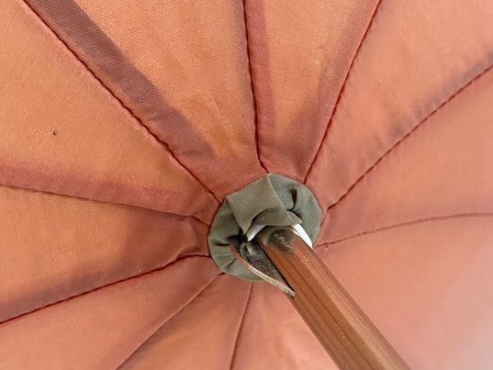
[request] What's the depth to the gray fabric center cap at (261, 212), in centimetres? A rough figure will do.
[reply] 40 cm
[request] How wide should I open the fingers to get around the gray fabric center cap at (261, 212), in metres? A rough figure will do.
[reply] 0.04 m
